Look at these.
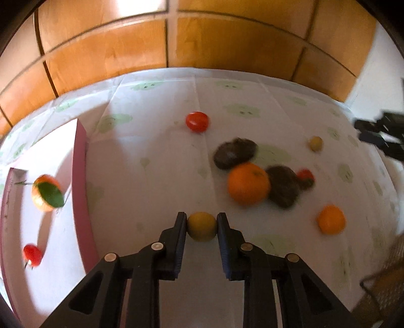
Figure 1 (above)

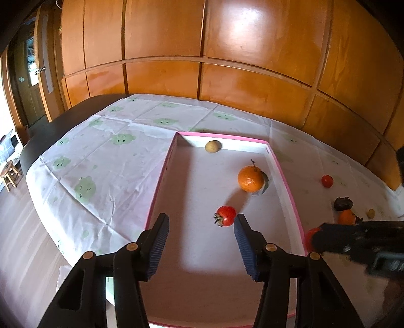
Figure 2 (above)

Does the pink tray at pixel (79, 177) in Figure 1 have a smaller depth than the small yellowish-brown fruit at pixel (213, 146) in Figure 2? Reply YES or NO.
YES
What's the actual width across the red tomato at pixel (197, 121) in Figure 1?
roughly 3.0 centimeters
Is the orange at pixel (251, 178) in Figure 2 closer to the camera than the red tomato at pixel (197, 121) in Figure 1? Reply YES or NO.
NO
